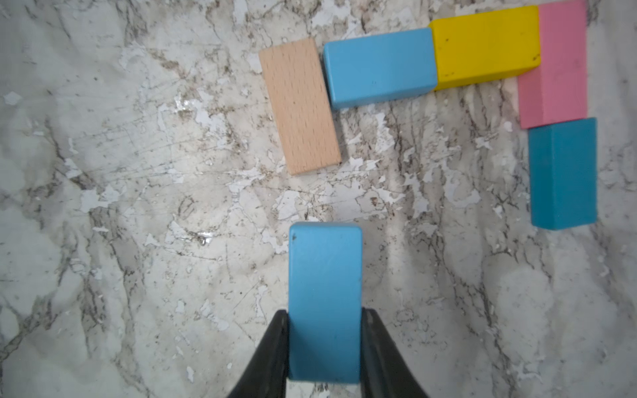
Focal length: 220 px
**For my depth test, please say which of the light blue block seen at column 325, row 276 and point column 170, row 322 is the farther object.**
Point column 170, row 322.

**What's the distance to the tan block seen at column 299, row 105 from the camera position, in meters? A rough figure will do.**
About 0.11m.

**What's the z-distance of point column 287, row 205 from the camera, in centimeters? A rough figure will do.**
About 13cm.

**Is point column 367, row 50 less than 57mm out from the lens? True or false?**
False.

